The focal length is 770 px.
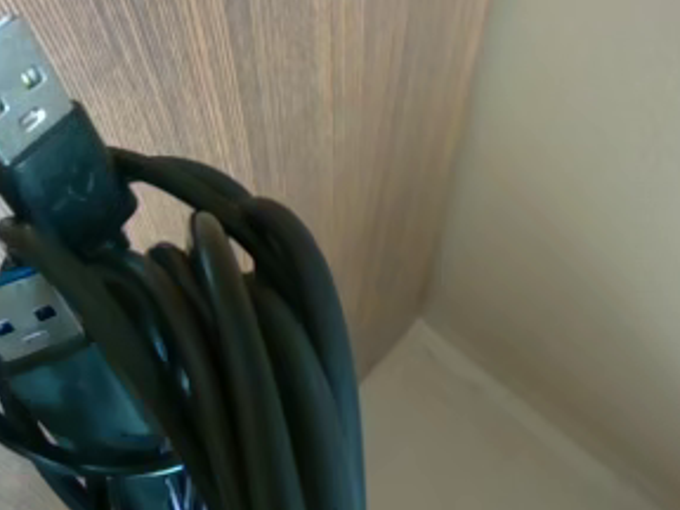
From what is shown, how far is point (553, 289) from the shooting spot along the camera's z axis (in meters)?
0.779

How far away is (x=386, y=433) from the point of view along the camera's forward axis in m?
0.999

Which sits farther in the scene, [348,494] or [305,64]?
[305,64]

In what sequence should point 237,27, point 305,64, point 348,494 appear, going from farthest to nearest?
point 305,64, point 237,27, point 348,494

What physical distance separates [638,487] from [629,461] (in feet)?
0.146

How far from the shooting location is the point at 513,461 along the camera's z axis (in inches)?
38.11

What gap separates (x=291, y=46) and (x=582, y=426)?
2.413ft

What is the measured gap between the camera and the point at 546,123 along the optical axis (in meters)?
0.615

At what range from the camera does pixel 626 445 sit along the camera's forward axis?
0.909m

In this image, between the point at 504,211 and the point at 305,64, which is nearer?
the point at 305,64

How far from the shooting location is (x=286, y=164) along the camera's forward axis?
0.453 meters

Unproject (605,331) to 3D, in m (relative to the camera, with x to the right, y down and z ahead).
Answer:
(0.266, 0.077, 0.766)

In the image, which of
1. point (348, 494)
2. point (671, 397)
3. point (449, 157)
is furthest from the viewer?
point (671, 397)

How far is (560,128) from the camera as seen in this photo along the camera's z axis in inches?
23.97

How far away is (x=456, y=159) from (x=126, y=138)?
0.451m

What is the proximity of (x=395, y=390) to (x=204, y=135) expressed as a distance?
0.716m

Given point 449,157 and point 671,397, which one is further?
point 671,397

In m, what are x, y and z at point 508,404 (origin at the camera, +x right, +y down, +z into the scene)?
(0.223, 0.199, 1.006)

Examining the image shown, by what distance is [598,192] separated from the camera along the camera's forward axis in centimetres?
62.9

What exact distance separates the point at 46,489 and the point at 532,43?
1.471 feet

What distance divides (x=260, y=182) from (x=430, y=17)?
0.511 feet

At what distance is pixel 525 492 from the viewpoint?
3.111 feet

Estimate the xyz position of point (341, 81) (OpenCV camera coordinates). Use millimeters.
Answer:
(1, -99, 446)
